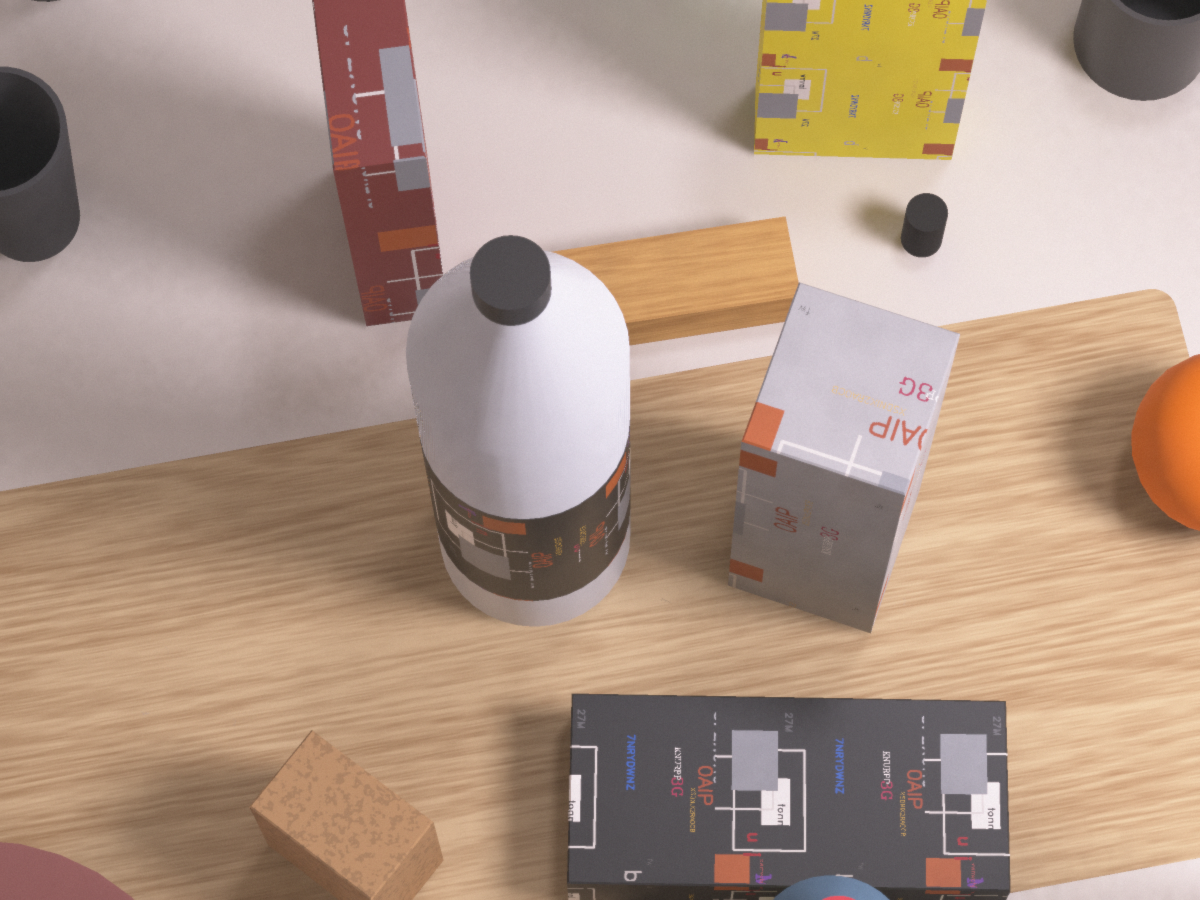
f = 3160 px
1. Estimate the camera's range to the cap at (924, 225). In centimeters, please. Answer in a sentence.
It's about 148 centimeters away.
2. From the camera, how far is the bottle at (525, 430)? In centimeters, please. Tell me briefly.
Roughly 122 centimeters.
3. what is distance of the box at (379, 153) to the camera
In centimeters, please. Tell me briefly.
Roughly 133 centimeters.
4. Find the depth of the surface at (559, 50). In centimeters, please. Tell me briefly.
154 centimeters, roughly.
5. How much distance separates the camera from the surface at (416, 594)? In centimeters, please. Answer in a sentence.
The surface at (416, 594) sits about 145 centimeters away.
